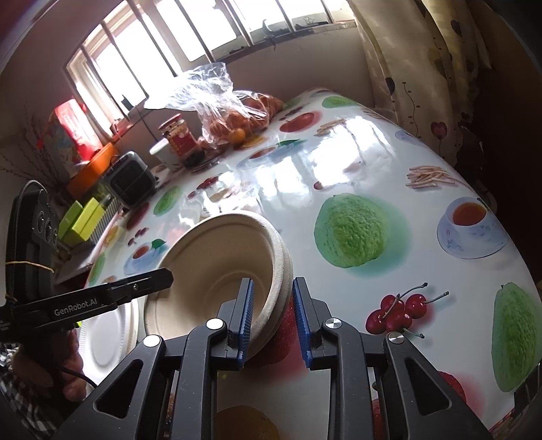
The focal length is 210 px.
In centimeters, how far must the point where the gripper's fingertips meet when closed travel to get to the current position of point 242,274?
6.1

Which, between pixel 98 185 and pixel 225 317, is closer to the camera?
pixel 225 317

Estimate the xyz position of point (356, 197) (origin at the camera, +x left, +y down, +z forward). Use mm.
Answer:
(-92, -35, 208)

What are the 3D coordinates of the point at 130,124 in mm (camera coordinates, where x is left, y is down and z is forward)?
(567, -431, 625)

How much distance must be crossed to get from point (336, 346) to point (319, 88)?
0.65 meters

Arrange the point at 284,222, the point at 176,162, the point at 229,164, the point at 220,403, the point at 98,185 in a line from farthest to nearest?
the point at 98,185 → the point at 176,162 → the point at 229,164 → the point at 284,222 → the point at 220,403

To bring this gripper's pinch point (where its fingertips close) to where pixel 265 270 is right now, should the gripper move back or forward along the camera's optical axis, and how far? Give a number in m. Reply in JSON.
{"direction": "forward", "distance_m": 0.036}

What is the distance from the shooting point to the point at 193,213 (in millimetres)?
325

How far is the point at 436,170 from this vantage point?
17.3cm

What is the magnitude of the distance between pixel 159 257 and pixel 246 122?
33.1 centimetres

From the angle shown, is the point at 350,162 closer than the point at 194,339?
No

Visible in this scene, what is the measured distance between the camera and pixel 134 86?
20.82 inches

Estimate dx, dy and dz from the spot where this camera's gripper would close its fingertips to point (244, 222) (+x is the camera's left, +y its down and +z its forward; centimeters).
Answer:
(2.3, -4.3, 3.9)

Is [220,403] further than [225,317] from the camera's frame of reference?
Yes

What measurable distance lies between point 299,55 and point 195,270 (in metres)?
0.68

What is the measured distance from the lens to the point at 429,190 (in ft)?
0.54

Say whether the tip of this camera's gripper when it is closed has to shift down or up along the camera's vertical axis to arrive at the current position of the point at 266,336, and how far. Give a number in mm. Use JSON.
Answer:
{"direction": "down", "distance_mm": 23}

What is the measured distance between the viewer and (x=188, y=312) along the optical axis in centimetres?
17.0

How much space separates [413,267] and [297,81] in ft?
2.14

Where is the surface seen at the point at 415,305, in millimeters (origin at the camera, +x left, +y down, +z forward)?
(-105, 55, 118)

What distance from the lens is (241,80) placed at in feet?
1.78

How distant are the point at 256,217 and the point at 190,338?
0.10 meters

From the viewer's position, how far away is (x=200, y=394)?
0.139 ft

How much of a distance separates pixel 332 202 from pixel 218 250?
129mm

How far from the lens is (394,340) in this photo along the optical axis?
0.06 metres

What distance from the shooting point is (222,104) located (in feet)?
1.41

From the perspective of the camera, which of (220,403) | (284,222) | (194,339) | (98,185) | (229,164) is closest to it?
(194,339)
